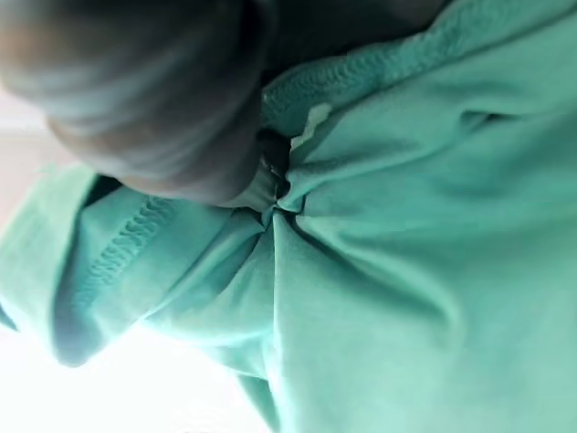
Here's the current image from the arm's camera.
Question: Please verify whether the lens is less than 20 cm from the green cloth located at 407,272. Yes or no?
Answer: yes

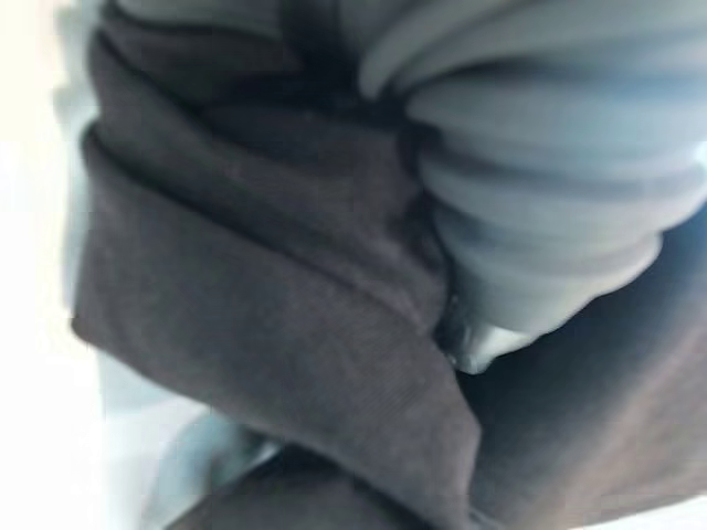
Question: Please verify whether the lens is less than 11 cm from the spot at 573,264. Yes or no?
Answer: yes

